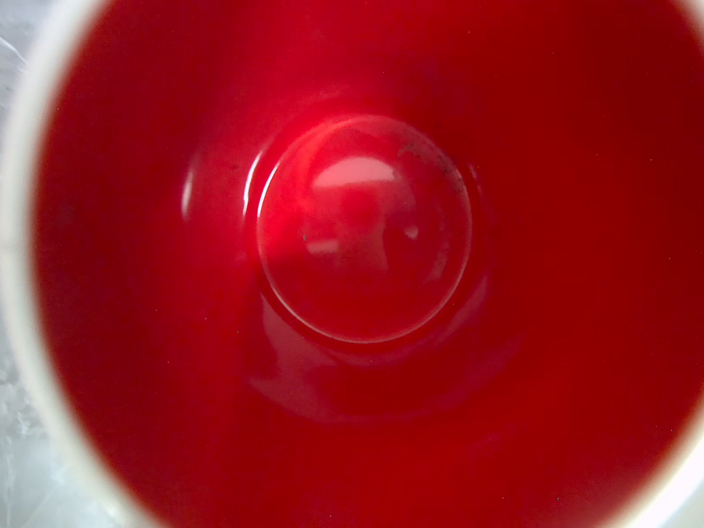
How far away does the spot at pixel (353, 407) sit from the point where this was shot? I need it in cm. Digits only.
9

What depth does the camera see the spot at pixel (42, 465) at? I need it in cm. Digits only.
22

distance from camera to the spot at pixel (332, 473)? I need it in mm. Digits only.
68

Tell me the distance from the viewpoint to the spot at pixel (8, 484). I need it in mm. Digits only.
225

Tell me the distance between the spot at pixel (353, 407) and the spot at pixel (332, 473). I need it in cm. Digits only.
3

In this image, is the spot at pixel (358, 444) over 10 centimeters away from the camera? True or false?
false

